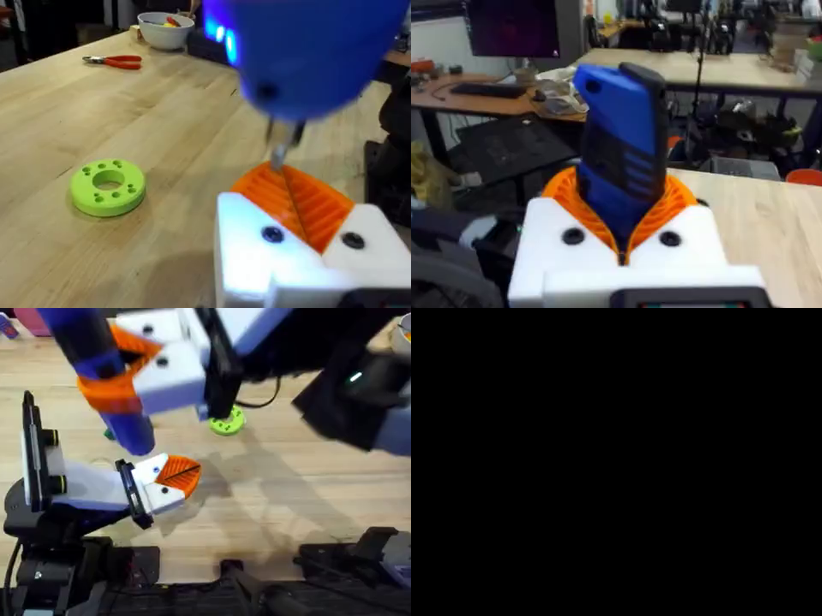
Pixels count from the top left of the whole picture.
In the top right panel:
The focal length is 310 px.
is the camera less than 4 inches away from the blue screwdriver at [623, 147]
no
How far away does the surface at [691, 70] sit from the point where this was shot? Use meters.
The surface at [691, 70] sits 2.113 meters from the camera.
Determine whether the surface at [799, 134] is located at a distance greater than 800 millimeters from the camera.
yes
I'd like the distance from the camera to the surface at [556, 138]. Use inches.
The distance between the lens and the surface at [556, 138] is 39.4 inches.
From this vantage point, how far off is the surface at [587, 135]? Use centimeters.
Seen from the camera, the surface at [587, 135] lies at a depth of 16.5 centimeters.
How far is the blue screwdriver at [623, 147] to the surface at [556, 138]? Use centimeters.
The distance from the blue screwdriver at [623, 147] to the surface at [556, 138] is 86.1 centimeters.
